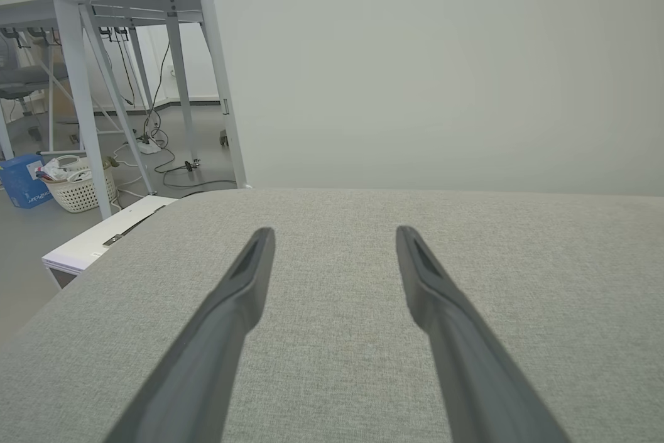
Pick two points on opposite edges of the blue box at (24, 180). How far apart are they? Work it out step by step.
True size: about 22.7 cm
Opposite edges: (16, 157), (33, 206)
Size in the image = sqrt((33 - 16)^2 + (206 - 157)^2) = 52 px
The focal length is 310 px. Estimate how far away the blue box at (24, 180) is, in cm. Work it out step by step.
Depth = focal length * true size / size in the image = 310 * 22.7 / 52 = 135.3 cm
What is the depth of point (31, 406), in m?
0.211
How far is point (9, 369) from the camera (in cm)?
24.1
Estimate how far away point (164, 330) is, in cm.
26.4
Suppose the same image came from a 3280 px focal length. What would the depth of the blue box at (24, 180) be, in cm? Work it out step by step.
Depth = focal length * true size / size in the image = 3280 * 22.7 / 52 = 1431.8 cm
